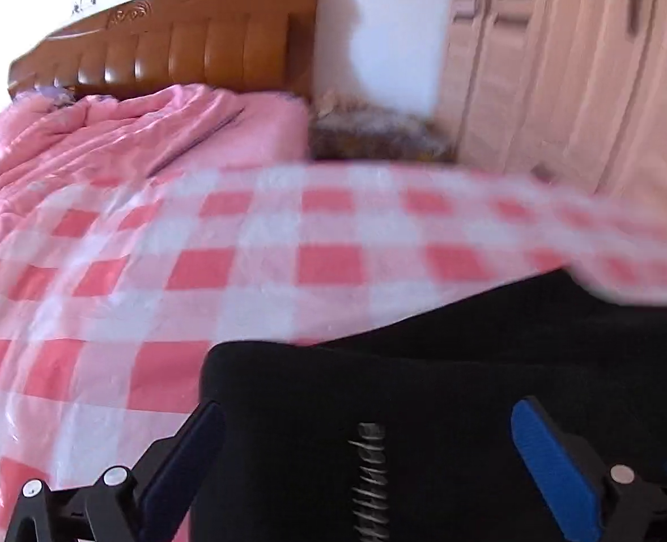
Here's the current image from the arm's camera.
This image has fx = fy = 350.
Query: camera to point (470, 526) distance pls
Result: roughly 0.125m
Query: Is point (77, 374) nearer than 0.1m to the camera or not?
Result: no
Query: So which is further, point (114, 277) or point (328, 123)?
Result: point (328, 123)
